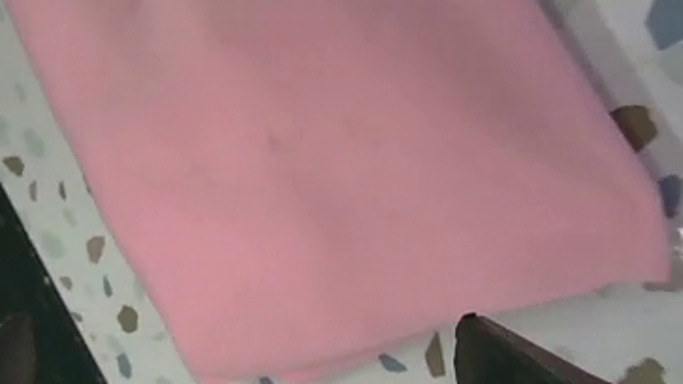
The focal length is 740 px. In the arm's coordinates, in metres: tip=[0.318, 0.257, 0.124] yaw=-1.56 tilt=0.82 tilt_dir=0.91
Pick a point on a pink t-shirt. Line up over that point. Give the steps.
Pink t-shirt: pixel (311, 81)
Where the gripper would land: (466, 198)
Gap right in the picture ≈ -0.059 m
Gap up in the picture ≈ 0.028 m
Picture right, in the arm's axes = (cos(yaw), sin(yaw)) = (cos(-1.56), sin(-1.56)) = (0.011, -1.000)
Picture up, in the arm's axes = (-sin(yaw), cos(yaw)) = (1.000, 0.011)
Move = gap right · picture right + gap up · picture up = -0.059 · (0.011, -1.000) + 0.028 · (1.000, 0.011) = (0.027, 0.059) m
Goal = tip + move = (0.318, 0.257) + (0.027, 0.059) = (0.345, 0.316) m
Distance to move = √(0.027² + 0.059²) = 0.065 m
Lined up to begin with (within 0.02 m)? 0.065 ≥ 0.02, so no
